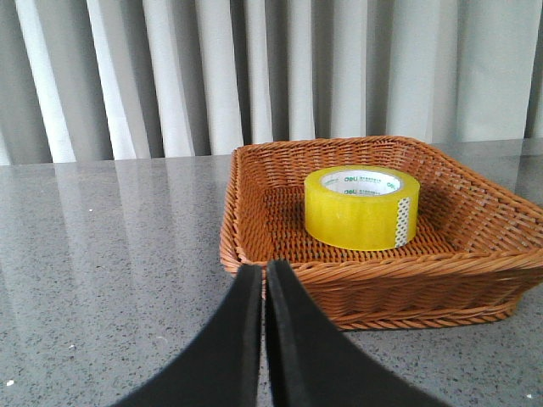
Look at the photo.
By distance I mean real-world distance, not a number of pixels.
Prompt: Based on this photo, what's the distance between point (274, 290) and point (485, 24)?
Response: Approx. 79.0 cm

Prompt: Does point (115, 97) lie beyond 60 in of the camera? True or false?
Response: False

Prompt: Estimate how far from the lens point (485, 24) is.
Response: Approx. 72.5 cm

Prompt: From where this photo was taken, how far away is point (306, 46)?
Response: Approx. 73.1 cm

